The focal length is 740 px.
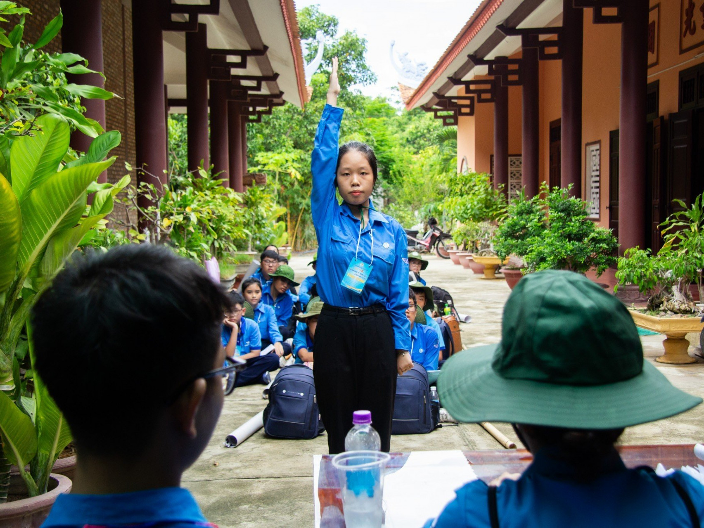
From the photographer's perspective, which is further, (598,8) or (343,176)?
(598,8)

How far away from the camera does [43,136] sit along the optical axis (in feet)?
9.07

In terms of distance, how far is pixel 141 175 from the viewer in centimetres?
898

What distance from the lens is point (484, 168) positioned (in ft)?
58.7

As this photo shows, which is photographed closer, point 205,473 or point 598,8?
point 205,473

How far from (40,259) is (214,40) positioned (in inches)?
414

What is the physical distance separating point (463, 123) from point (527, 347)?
1981cm

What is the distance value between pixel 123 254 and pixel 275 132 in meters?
21.7

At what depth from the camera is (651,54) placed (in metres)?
9.69

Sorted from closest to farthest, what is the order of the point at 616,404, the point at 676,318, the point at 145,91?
the point at 616,404
the point at 676,318
the point at 145,91

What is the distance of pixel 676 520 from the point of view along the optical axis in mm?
1064

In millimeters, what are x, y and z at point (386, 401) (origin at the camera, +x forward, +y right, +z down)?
(2928, 137, 549)

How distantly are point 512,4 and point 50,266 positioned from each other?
867cm

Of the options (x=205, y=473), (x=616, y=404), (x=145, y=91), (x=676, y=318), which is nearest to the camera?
(x=616, y=404)

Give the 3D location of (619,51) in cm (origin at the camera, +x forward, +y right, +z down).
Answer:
(1059, 387, -308)

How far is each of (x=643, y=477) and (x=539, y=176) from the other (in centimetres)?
1357

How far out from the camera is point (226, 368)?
3.59ft

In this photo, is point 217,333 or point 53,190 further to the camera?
point 53,190

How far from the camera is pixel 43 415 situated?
275cm

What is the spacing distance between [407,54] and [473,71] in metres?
6.14

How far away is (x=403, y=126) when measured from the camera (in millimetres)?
46577

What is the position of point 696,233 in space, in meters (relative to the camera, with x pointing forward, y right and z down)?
(6.19, 2.93, -0.26)

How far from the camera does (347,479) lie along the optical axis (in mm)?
2098
